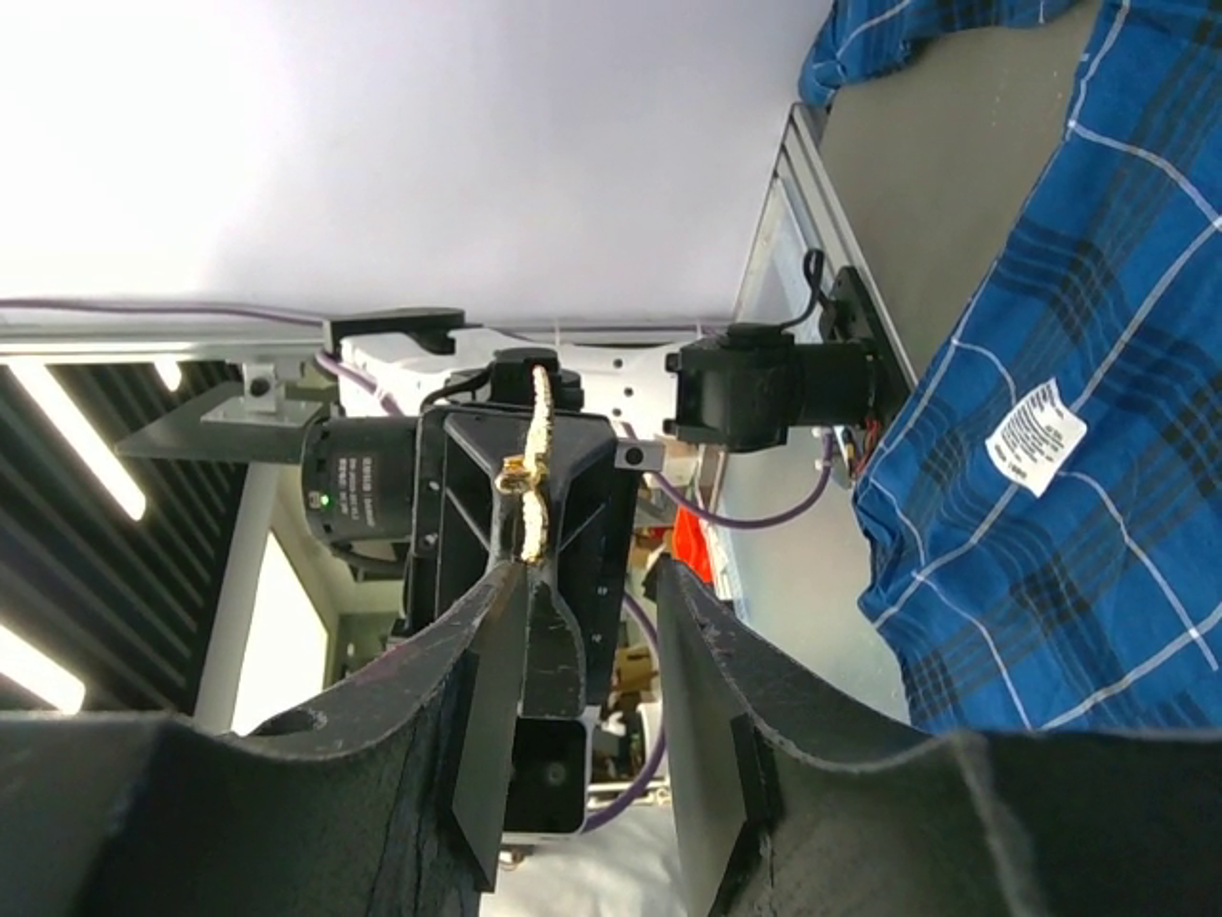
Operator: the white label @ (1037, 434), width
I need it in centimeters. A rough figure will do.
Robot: 4 cm
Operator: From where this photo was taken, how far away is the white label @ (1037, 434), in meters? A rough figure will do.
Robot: 0.35 m
